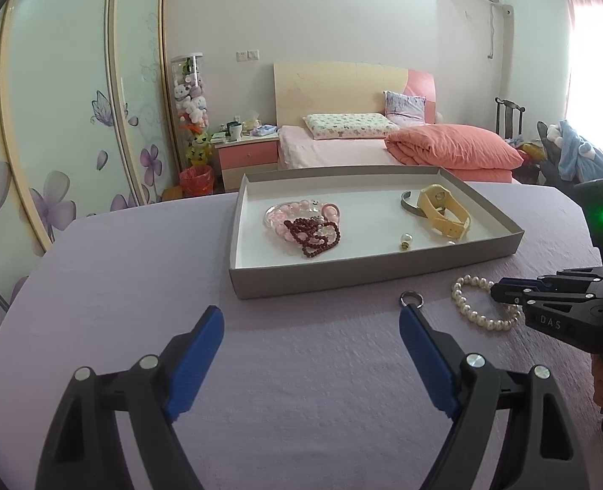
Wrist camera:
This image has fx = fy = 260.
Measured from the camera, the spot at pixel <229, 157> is 177.4 cm away.
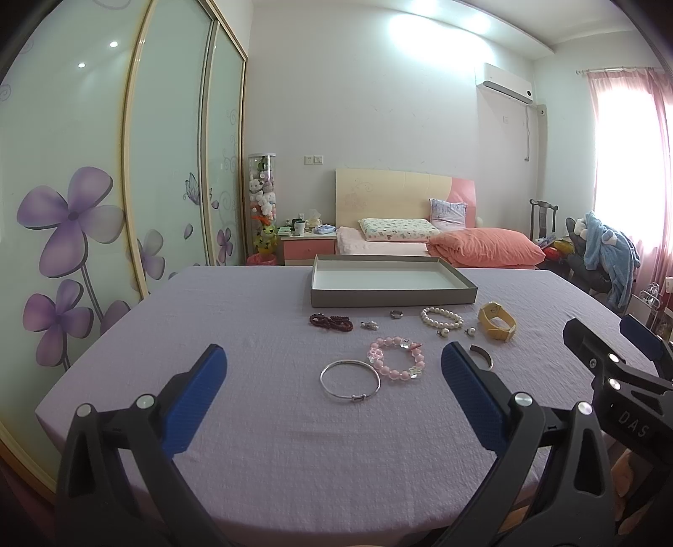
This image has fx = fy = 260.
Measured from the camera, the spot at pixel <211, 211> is 157.4 cm away.
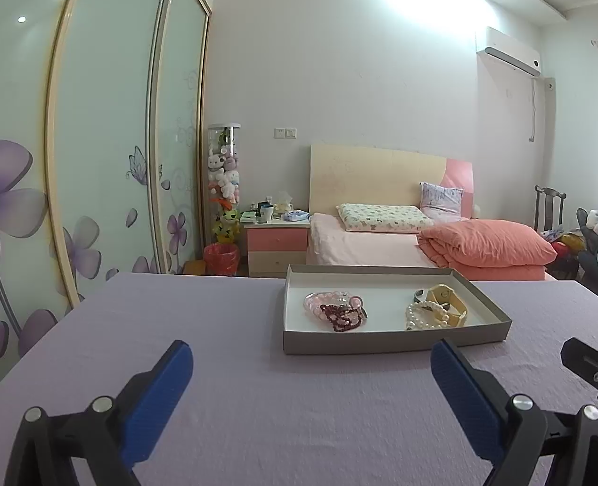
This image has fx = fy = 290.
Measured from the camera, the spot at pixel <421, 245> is 165.7 cm away.
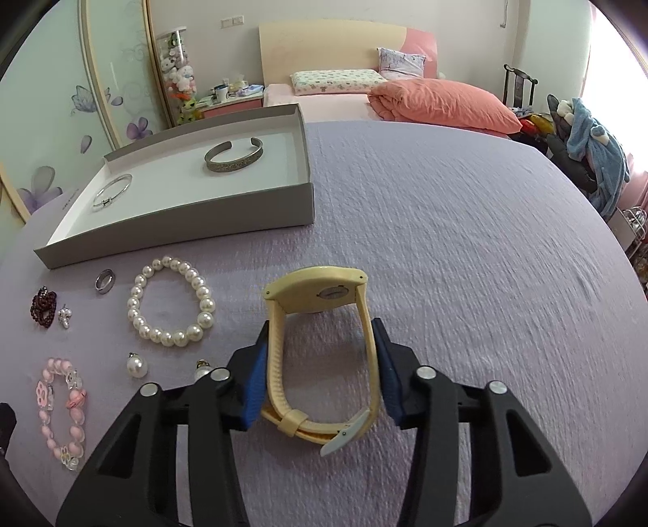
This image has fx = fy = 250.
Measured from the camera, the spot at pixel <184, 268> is 14.7 cm away.
